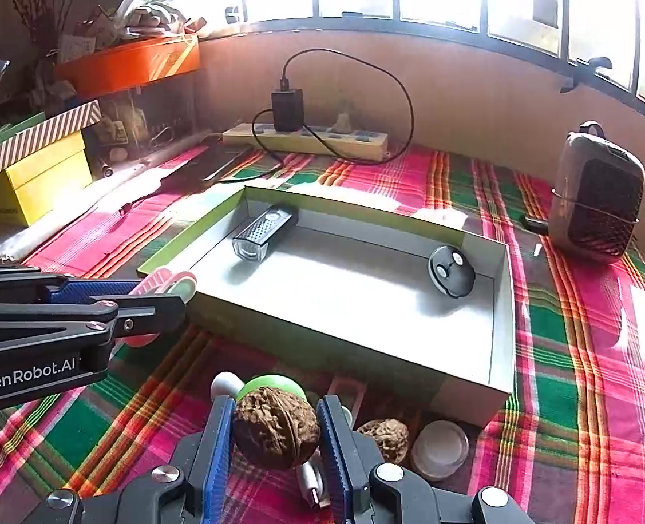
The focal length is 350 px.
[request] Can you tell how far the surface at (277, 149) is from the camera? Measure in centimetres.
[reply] 52.0cm
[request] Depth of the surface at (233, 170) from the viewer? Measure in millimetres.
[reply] 455mm
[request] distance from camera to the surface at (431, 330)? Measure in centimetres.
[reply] 22.7cm
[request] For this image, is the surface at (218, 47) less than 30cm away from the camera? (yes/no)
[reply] No
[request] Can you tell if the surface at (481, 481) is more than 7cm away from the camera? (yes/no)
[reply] Yes
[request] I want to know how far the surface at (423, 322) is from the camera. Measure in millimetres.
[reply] 233mm
